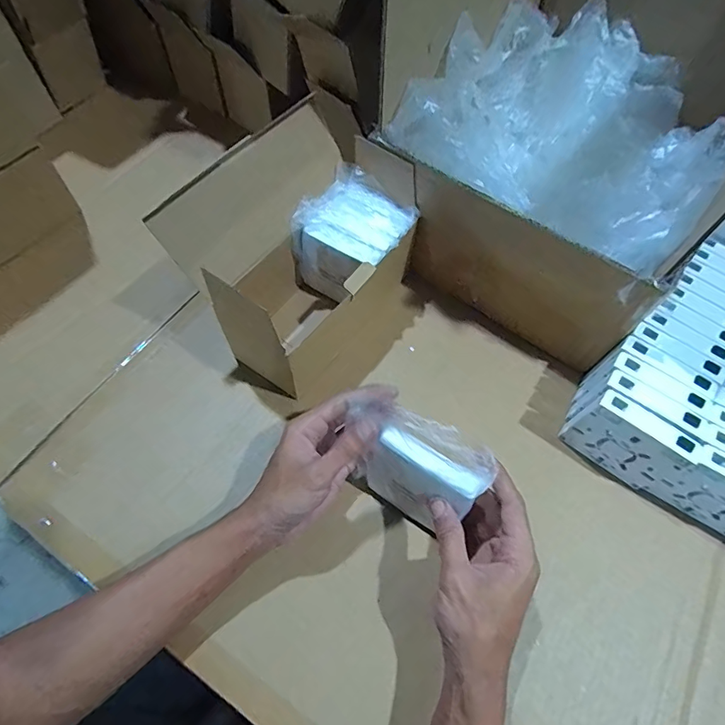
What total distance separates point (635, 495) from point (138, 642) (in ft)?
1.465

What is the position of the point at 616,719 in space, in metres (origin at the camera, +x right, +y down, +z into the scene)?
(0.202, 0.284, 0.362)

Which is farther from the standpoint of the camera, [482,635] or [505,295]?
[505,295]

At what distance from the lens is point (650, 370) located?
412 mm

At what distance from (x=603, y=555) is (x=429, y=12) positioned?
0.505 meters

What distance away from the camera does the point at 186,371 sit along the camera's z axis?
19.17 inches

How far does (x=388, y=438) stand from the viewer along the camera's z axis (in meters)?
0.368

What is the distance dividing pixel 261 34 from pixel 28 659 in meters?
0.654

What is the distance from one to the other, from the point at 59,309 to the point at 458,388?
44.8 centimetres

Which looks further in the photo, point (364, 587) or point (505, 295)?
point (505, 295)

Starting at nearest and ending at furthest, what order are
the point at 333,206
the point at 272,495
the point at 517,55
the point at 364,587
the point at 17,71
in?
the point at 272,495 < the point at 364,587 < the point at 333,206 < the point at 517,55 < the point at 17,71

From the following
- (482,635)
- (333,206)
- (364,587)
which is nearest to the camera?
(482,635)

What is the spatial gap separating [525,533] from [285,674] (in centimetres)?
22.3

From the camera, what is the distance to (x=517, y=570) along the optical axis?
32.6 centimetres

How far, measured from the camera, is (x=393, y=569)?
403mm

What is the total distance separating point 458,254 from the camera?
1.620ft

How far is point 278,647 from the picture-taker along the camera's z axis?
37.5 cm

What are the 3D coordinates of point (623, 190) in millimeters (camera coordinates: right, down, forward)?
(252, -166, 439)

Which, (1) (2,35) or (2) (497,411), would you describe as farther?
(1) (2,35)

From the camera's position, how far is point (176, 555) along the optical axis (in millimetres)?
344

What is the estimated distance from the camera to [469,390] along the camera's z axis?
49.1 cm

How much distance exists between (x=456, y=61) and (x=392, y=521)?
1.471ft

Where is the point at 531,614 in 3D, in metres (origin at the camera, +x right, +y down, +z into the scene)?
(0.146, 0.218, 0.394)
